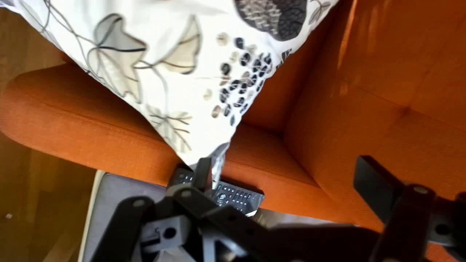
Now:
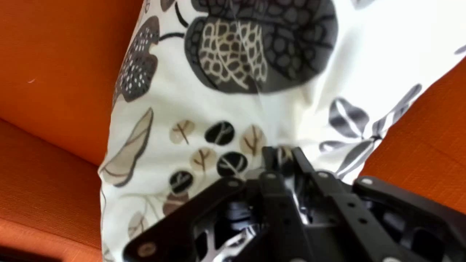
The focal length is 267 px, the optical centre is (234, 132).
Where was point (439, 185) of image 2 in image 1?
out of view
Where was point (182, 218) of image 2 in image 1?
on the gripper
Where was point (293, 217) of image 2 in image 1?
on the gripper
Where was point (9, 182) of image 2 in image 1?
hidden
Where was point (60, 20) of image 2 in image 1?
out of view
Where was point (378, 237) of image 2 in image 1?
on the gripper
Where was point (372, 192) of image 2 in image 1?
on the gripper
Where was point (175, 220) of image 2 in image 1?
on the gripper
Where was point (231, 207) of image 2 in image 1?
on the gripper
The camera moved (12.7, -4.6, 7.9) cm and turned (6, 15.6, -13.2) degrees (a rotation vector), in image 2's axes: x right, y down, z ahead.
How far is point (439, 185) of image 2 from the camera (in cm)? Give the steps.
Match in image 1: out of view, so can't triangulate
Estimated depth ≈ 24.3 cm
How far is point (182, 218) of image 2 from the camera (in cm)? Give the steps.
Match in image 1: it moves with the camera, so can't triangulate
Estimated depth ≈ 9.7 cm
